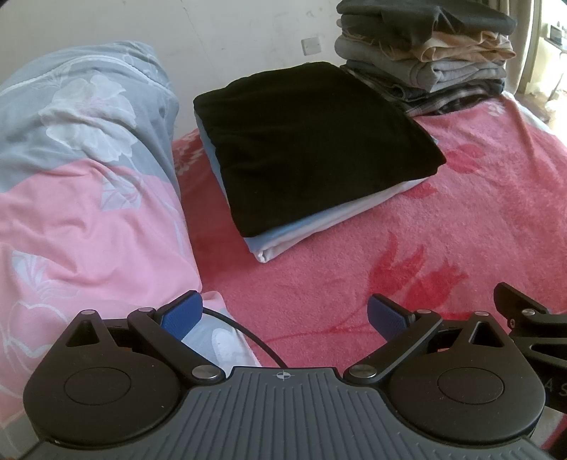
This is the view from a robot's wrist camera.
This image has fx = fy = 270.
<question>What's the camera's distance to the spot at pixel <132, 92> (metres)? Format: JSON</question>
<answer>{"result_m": 0.207}</answer>
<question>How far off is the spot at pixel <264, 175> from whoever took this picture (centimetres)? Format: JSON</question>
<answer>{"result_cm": 26.3}</answer>
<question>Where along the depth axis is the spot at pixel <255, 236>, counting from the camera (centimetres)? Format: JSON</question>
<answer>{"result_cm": 24.8}</answer>
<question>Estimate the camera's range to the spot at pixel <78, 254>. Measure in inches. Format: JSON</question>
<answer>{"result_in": 5.4}</answer>
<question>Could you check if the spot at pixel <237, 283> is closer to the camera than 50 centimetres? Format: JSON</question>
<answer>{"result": true}</answer>
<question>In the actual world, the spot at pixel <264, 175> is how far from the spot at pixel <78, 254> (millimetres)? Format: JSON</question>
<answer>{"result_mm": 186}</answer>
